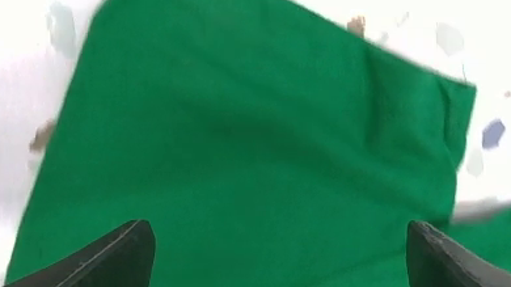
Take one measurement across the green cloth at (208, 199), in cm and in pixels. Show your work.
Physical size ~ 18.1 cm
Edge pixels: (35, 185), (446, 220)
Apparent size = sqrt((446 - 35)**2 + (220 - 185)**2) = 412 px
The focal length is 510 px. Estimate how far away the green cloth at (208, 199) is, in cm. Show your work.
Distance from the camera = focal length * physical size / apparent size = 510 * 18.1 / 412 = 22.4 cm
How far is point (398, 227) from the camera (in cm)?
24.2
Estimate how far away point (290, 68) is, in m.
0.214
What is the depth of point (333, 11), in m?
0.217
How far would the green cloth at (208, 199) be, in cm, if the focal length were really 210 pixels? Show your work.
Distance from the camera = focal length * physical size / apparent size = 210 * 18.1 / 412 = 9.2 cm
